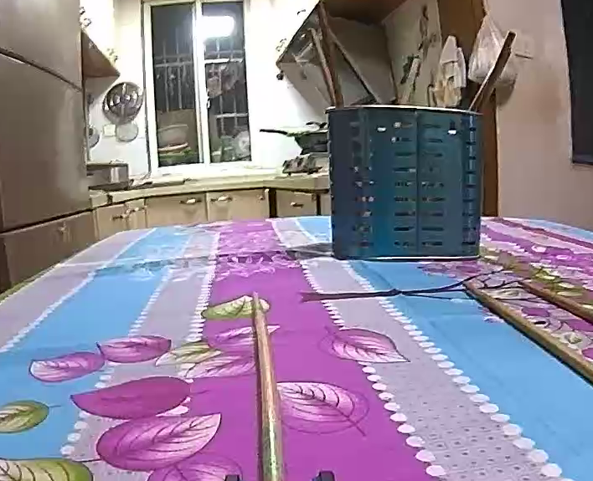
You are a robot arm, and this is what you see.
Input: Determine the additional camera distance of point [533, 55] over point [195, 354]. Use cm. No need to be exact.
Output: 145
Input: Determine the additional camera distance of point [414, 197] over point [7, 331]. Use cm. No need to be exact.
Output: 16
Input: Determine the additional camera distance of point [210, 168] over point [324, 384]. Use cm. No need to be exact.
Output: 348
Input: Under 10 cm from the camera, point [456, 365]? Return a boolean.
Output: False
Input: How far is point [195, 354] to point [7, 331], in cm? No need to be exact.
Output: 15
